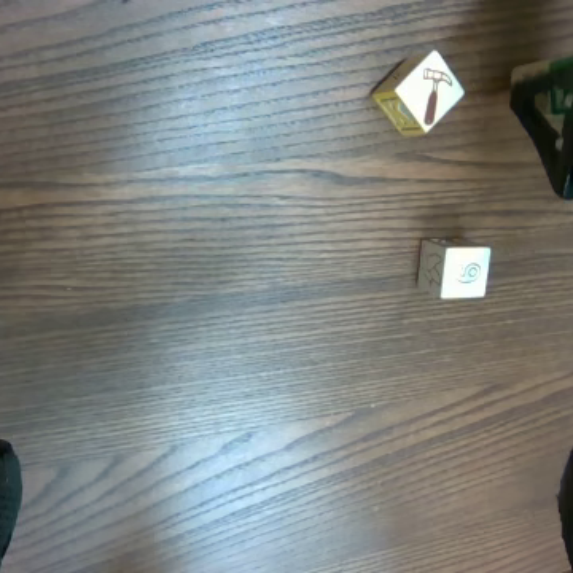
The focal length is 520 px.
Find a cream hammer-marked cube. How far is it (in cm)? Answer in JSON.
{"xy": [451, 263], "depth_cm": 29.7}
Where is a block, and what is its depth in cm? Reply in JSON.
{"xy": [419, 89], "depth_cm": 26.5}
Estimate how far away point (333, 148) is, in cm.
29.1
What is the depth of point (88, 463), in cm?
30.2
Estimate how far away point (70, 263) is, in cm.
27.1
